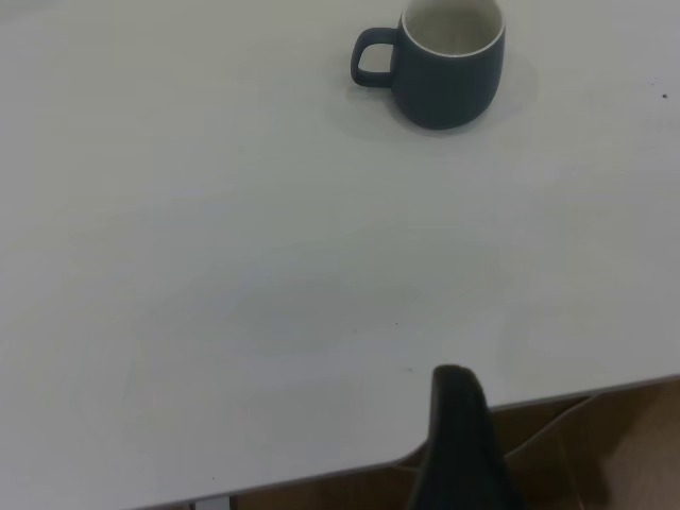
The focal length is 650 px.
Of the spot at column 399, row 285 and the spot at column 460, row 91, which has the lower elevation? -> Of the spot at column 399, row 285 and the spot at column 460, row 91, the spot at column 399, row 285 is lower.
